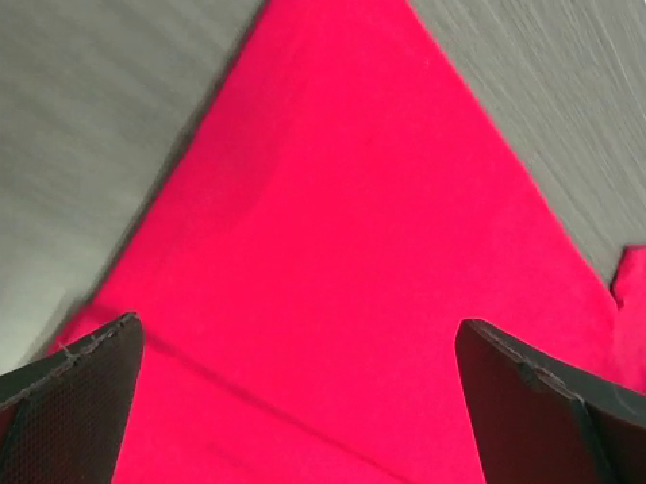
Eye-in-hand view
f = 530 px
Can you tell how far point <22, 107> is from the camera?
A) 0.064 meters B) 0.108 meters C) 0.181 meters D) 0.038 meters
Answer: C
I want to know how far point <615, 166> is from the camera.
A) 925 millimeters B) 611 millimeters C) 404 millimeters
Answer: C
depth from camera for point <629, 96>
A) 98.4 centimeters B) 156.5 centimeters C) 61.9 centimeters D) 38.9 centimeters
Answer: D
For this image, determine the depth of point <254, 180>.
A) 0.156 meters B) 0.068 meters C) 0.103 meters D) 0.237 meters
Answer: D
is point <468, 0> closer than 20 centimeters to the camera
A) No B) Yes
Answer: A
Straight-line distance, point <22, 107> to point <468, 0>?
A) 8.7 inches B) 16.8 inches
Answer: A
